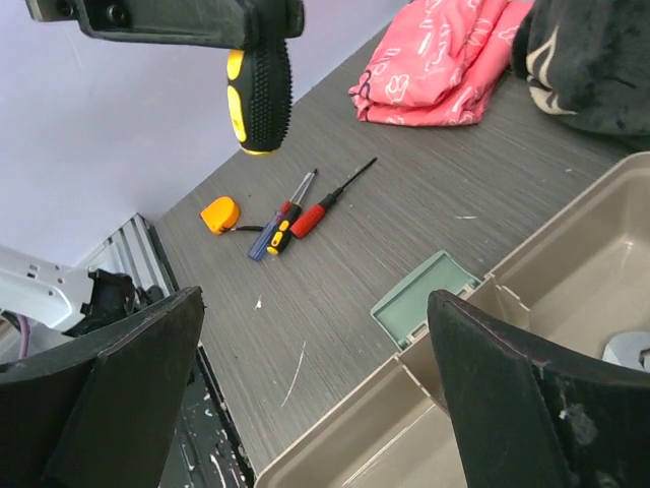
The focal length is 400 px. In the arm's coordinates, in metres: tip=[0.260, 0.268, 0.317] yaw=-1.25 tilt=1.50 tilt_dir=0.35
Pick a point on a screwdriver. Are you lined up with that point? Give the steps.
Screwdriver: pixel (282, 236)
Spot straight below the gripper: (441, 437)
Gap right in the picture: about -0.172 m
Gap up in the picture: about 0.271 m
Picture right, in the arm's axes = (cos(yaw), sin(yaw)) = (cos(-1.25), sin(-1.25)) = (0.315, -0.949)
Picture up, in the arm's axes = (-sin(yaw), cos(yaw)) = (0.949, 0.315)
Move = gap right * picture right + gap up * picture up = -0.172 * (0.315, -0.949) + 0.271 * (0.949, 0.315) = (0.203, 0.249) m
New position = tip + move = (0.260, 0.268) + (0.203, 0.249) = (0.463, 0.517) m
Distance to move = sqrt(0.203^2 + 0.249^2) = 0.321 m
Lined up (within 0.02 m)? 0.321 >= 0.02, so no
